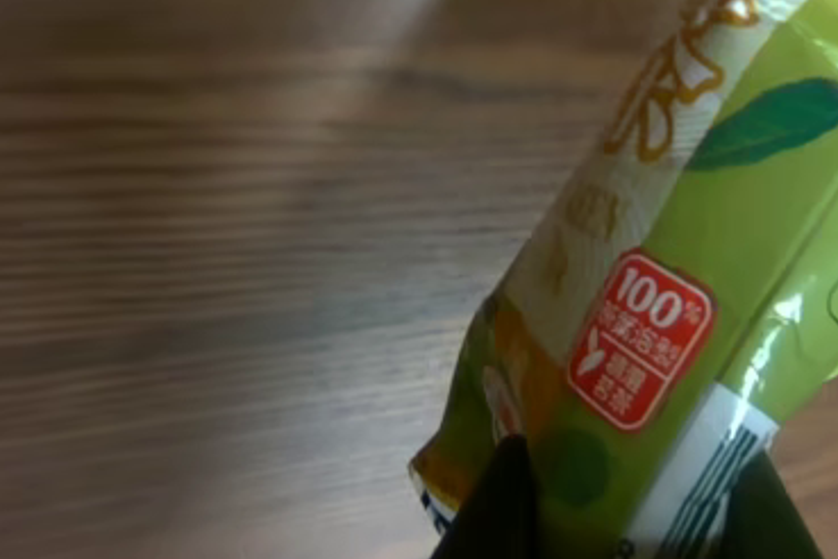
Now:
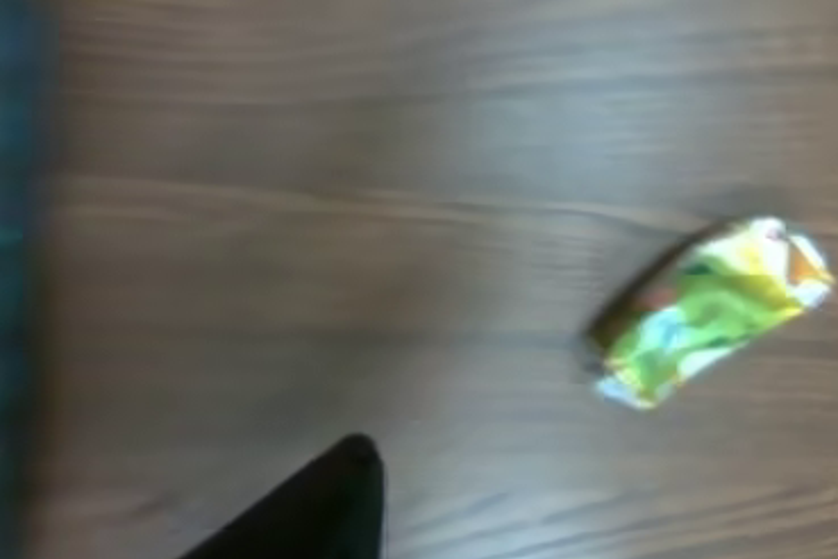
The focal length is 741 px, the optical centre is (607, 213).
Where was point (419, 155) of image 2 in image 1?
out of view
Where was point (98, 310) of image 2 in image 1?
out of view
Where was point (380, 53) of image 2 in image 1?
out of view
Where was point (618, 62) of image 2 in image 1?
out of view
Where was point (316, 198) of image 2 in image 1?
out of view
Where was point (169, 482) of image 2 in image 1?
out of view
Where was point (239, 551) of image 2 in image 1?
on the gripper
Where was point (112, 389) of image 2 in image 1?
out of view
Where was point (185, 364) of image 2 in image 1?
out of view
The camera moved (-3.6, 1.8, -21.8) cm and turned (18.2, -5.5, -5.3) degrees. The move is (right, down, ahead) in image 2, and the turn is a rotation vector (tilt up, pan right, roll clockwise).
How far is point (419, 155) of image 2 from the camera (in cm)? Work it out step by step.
Match in image 1: out of view, so can't triangulate
Depth by eye ≈ 39.6 cm
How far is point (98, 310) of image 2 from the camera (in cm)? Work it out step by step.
Match in image 1: out of view, so can't triangulate
Depth by eye ≈ 37.2 cm
